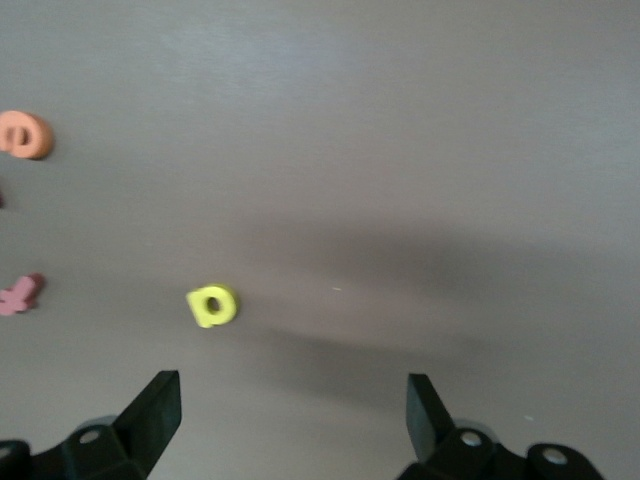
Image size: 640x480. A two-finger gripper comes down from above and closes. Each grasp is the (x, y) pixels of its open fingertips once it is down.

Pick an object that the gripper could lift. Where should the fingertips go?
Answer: [[180, 311], [253, 291]]

